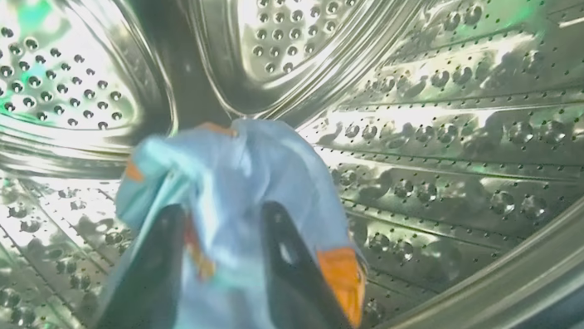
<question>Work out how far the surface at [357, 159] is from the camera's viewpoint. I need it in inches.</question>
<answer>13.2 inches, roughly.</answer>
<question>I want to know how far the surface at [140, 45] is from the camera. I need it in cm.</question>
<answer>I'd say 30.4 centimetres.</answer>
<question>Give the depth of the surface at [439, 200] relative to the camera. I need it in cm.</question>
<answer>The camera is 27.1 centimetres from the surface at [439, 200].</answer>
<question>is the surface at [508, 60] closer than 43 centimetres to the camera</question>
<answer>yes</answer>
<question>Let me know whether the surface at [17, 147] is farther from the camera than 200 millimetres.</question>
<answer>yes</answer>
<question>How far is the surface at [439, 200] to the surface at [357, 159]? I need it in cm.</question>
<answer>Around 8.1 centimetres, point to point.</answer>
